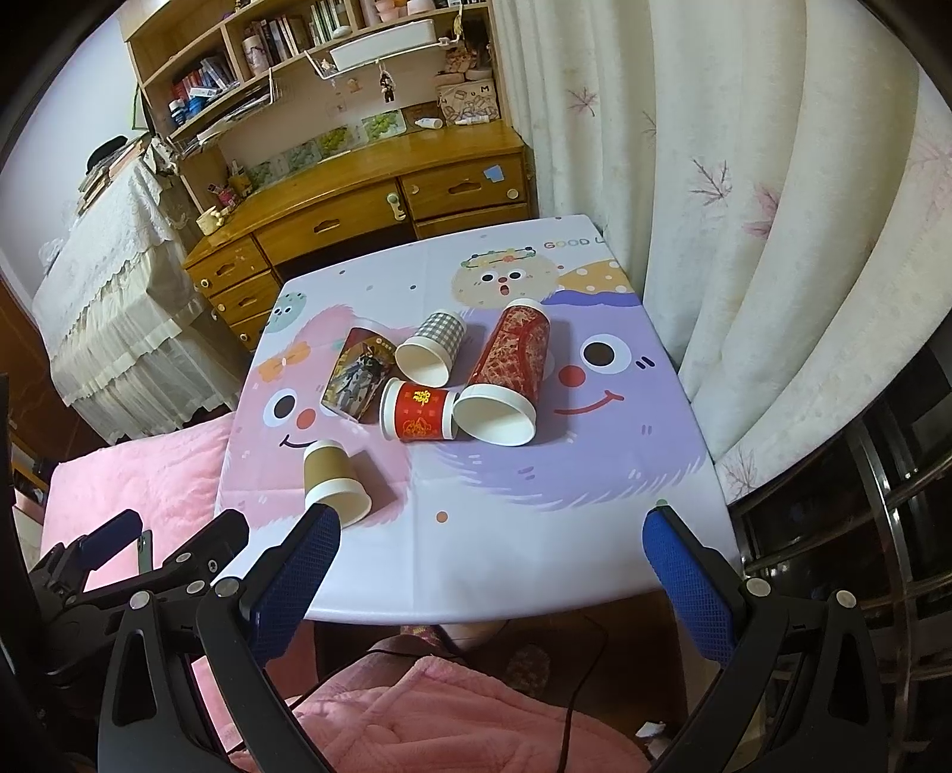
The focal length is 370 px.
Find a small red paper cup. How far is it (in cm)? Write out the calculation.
Position in the image: (415, 411)
Opposite edges: (380, 408), (452, 412)
Size in the image = √((452 - 380)² + (412 - 408)²) = 72 px
Physical size ≈ 9.1 cm
Distance from the camera = focal length · physical size / size in the image = 370 · 9.1 / 72 = 46.8 cm
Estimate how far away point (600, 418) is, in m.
0.472
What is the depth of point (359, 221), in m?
1.194
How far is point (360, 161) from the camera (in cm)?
130.7
